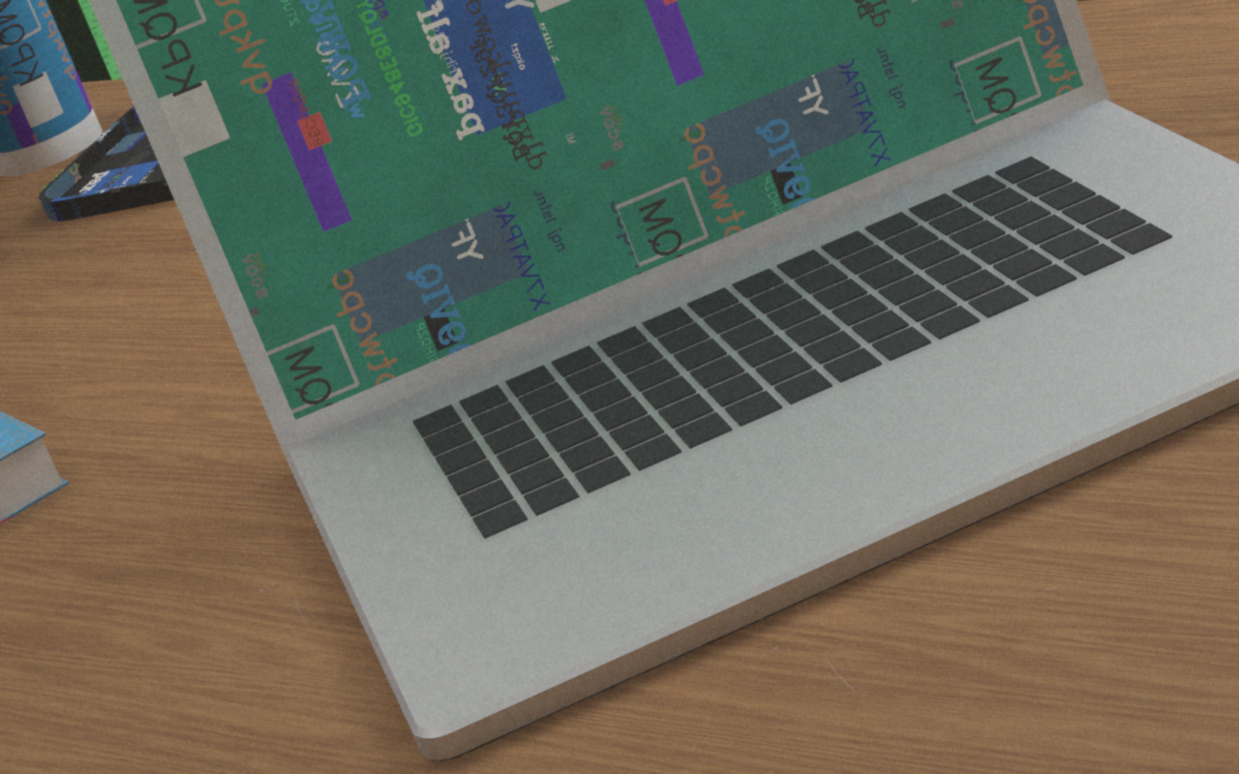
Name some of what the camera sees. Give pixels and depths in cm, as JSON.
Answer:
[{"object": "laptop", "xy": [672, 300], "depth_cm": 92.8}]

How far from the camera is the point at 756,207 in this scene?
945mm

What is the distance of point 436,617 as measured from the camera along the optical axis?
766mm

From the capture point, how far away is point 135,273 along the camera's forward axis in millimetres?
1190

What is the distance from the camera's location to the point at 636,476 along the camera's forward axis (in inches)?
31.83

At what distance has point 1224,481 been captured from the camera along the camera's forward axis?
28.18 inches

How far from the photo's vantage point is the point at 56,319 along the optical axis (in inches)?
45.91

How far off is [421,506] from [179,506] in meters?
0.14

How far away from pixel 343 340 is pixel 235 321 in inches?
1.62

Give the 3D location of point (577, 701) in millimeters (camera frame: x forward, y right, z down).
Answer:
(716, -13, 94)

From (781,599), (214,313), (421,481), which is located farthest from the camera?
(214,313)

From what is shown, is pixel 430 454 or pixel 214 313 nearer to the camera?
pixel 430 454

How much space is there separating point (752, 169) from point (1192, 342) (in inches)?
8.93

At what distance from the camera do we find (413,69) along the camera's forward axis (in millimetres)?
909

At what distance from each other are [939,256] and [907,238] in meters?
0.03

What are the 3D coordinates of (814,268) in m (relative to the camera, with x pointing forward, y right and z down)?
(0.912, 0.074, -0.045)

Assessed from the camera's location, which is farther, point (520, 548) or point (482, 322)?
point (482, 322)

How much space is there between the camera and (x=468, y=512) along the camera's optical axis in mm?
821
